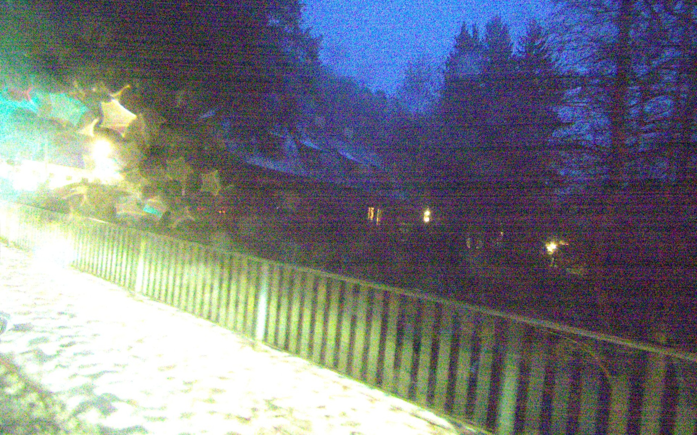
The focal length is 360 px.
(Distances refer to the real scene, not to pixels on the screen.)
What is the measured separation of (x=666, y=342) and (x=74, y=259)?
11947 mm

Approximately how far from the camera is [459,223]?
2478 centimetres

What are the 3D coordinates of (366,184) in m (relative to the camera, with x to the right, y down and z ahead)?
(0.72, -1.78, 15.45)

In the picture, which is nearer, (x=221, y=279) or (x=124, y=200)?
(x=124, y=200)

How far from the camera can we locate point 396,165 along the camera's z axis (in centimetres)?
2261

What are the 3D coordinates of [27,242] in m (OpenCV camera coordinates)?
(-6.64, 0.30, 7.36)

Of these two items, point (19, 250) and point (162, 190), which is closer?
point (19, 250)

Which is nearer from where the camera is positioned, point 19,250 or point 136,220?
point 19,250

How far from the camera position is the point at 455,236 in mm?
24779

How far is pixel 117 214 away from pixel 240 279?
13.6 feet

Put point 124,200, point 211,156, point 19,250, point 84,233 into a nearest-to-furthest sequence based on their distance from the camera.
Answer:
point 84,233, point 19,250, point 211,156, point 124,200

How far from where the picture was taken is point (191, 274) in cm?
1150

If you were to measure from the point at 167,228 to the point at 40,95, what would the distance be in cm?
489

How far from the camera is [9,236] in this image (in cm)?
800

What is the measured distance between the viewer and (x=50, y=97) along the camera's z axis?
1239 cm

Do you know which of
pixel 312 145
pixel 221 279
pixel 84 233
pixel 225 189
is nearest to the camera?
pixel 84 233

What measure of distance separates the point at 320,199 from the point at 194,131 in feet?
13.3

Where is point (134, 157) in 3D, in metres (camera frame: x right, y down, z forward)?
(-7.52, -2.33, 12.50)

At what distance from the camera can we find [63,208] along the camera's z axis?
12988mm

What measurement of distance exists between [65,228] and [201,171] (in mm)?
3259

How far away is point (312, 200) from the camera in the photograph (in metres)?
12.1

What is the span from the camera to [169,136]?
33.1 ft

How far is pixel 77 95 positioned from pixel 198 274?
800 cm
